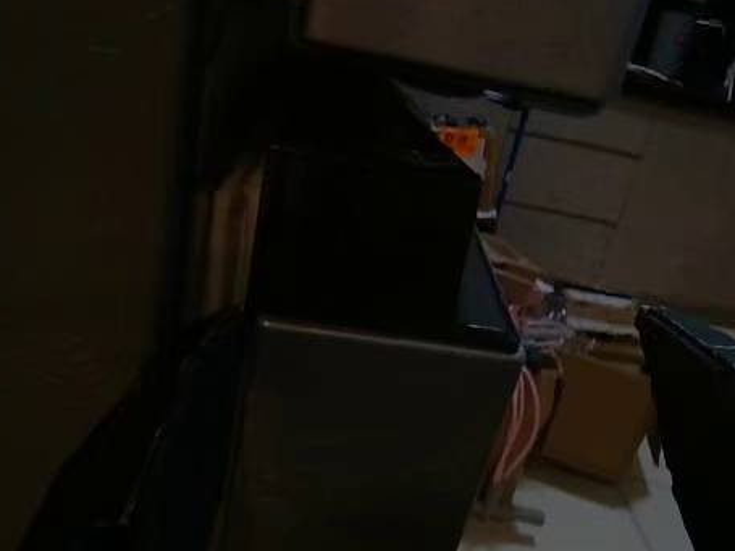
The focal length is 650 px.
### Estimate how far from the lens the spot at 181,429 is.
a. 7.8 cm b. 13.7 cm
a

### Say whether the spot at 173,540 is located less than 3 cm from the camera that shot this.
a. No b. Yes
a

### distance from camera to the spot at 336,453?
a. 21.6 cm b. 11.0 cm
b

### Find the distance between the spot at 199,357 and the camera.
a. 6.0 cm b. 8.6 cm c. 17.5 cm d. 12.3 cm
b

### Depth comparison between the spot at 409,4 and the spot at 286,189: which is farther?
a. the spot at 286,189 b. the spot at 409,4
a

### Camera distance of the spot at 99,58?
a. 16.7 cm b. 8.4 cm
b

